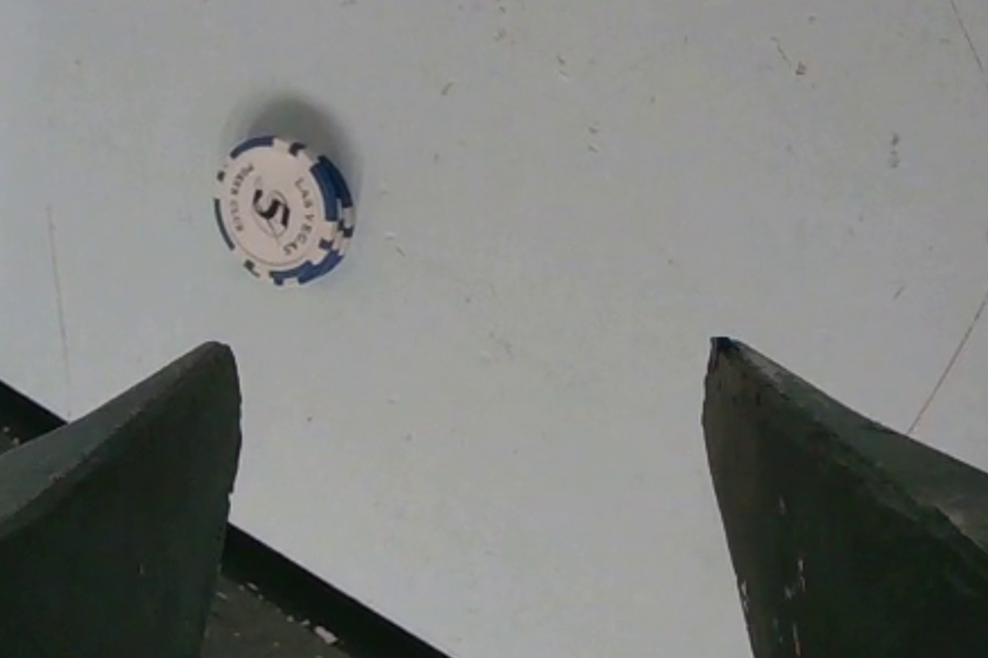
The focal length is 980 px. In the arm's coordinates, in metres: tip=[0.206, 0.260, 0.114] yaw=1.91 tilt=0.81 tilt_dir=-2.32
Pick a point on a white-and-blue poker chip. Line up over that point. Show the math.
White-and-blue poker chip: pixel (283, 197)
Where the gripper would land: (653, 248)
Offset right in the picture ≈ -0.102 m
Offset up in the picture ≈ 0.008 m
Picture right, in the arm's axes = (cos(yaw), sin(yaw)) = (cos(1.91), sin(1.91)) = (-0.333, 0.943)
Picture up, in the arm's axes = (-sin(yaw), cos(yaw)) = (-0.943, -0.333)
Move = offset right × picture right + offset up × picture up = -0.102 × (-0.333, 0.943) + 0.008 × (-0.943, -0.333) = (0.026, -0.099) m
Target = tip + move = (0.206, 0.260) + (0.026, -0.099) = (0.232, 0.161) m
Length of the move = √(0.026² + (-0.099)²) = 0.102 m
Lined up to begin with (within 0.02 m)? 0.102 ≥ 0.02, so no
